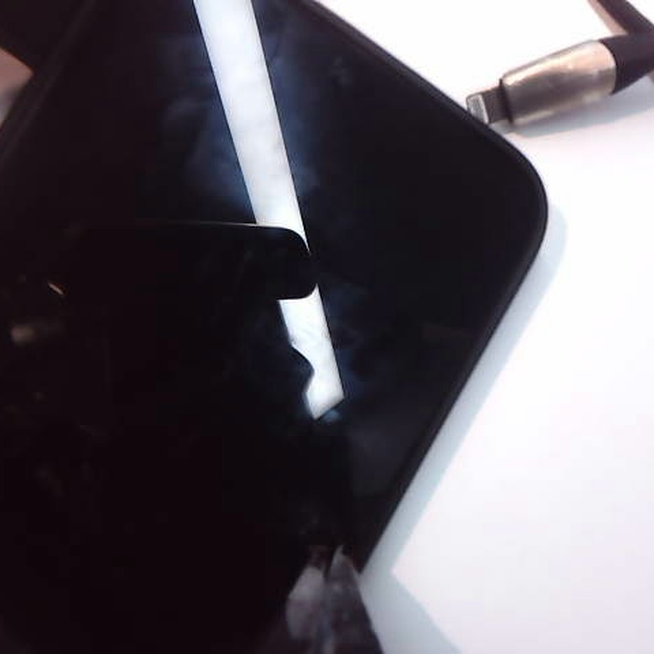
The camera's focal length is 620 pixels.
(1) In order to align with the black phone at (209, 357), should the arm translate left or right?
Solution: Horizontally, the black phone at (209, 357) is offset from the gripper to the left.
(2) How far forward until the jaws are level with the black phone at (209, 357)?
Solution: The approach-axis offset between the TCP and the black phone at (209, 357) is 27 mm.
